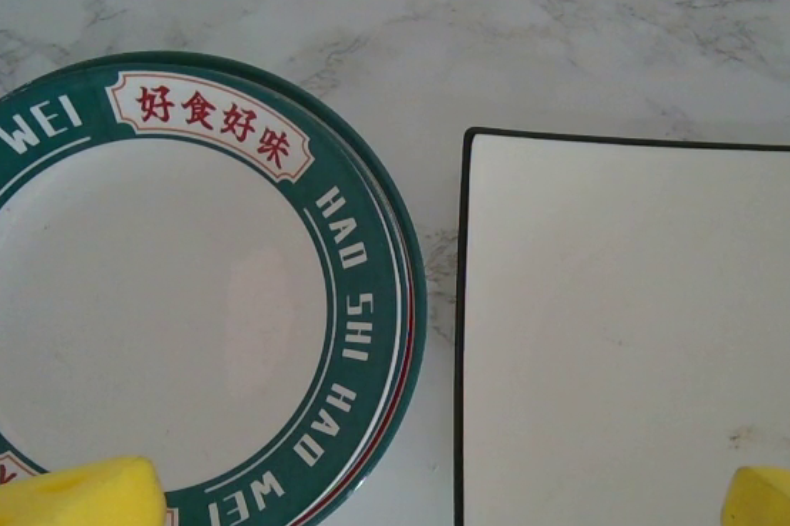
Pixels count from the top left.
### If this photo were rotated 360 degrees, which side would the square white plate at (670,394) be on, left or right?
right

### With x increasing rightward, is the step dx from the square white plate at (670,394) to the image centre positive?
no

